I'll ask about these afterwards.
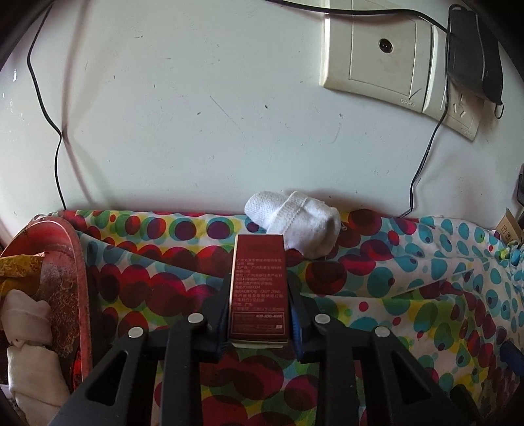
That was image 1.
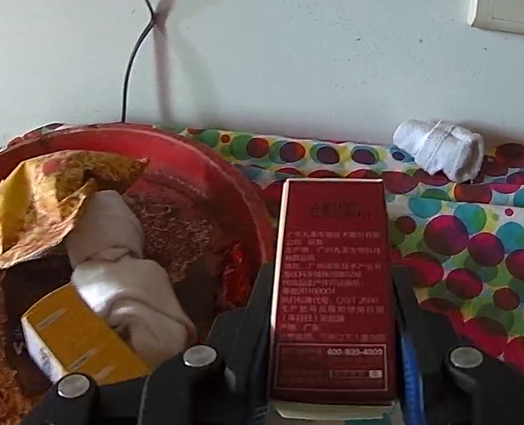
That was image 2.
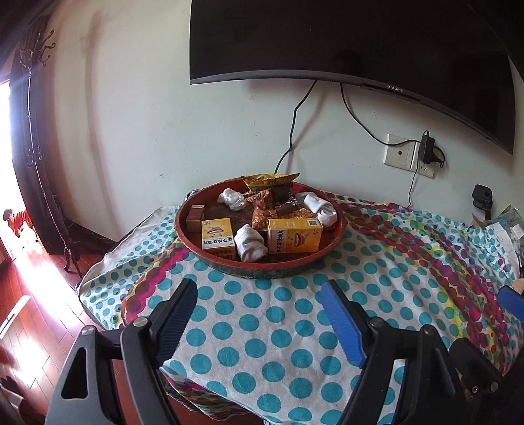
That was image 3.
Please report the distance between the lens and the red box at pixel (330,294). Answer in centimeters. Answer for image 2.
Approximately 9.6 cm

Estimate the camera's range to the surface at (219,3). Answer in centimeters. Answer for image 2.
Approximately 31.2 cm

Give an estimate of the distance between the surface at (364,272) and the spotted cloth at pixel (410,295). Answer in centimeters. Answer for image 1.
Approximately 5.3 cm

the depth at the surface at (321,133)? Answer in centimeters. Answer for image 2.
Approximately 37.4 cm

